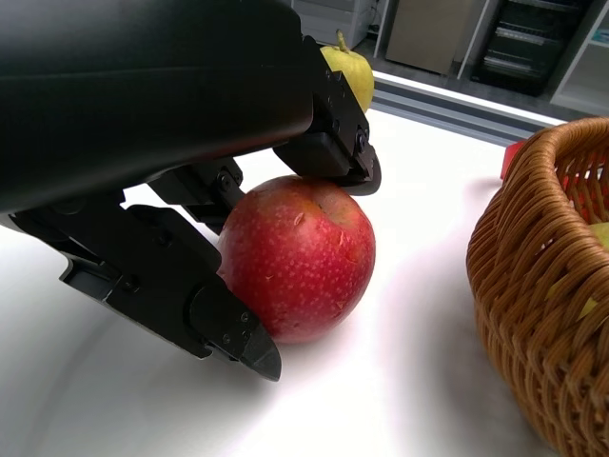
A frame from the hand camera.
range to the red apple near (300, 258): 12cm
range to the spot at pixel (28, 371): 15cm
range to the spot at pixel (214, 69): 7cm
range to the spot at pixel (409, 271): 20cm
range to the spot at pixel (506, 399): 15cm
